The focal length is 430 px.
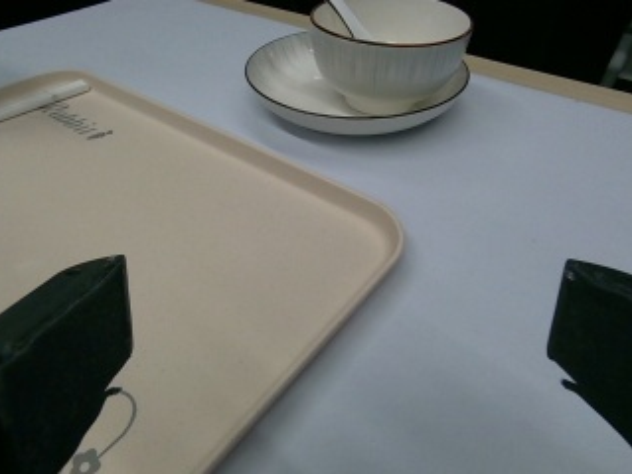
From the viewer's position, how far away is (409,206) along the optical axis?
0.892 ft

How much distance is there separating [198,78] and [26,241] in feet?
0.748

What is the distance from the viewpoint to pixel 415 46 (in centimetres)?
27.1

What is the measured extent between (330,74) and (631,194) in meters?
0.213

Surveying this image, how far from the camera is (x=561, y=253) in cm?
24.4

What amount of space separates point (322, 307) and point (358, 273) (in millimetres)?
29

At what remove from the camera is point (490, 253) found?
0.243m

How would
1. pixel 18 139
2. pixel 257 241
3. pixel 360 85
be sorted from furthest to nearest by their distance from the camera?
pixel 18 139 → pixel 360 85 → pixel 257 241

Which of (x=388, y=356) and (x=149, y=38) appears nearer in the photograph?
(x=388, y=356)

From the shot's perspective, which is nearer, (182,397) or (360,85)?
(182,397)

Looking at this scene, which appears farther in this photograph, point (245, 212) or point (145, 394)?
point (245, 212)

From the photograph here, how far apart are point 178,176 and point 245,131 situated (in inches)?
2.88

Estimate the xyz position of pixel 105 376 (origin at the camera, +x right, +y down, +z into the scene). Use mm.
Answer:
(-38, 25, 76)

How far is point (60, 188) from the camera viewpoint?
0.279 m

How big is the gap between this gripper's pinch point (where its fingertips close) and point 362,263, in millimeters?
122

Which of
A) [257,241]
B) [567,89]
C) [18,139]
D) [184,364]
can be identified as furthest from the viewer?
[567,89]

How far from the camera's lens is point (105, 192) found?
27.5 cm

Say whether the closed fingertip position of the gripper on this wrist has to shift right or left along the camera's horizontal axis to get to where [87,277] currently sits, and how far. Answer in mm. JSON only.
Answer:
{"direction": "left", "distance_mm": 44}

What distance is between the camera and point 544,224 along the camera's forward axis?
0.857 feet

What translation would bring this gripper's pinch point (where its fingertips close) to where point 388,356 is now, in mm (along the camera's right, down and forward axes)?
(29, 48, 84)

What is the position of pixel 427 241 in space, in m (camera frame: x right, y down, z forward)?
(0.064, 0.003, 0.250)

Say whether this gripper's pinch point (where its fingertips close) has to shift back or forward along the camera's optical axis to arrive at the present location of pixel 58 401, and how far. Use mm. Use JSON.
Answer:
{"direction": "back", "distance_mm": 50}

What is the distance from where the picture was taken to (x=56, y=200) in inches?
10.62

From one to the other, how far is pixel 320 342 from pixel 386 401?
36 mm

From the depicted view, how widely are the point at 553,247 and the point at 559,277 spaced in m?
0.023

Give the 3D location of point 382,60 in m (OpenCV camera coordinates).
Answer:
(0.043, -0.115, 0.280)

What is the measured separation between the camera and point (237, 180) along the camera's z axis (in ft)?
0.930
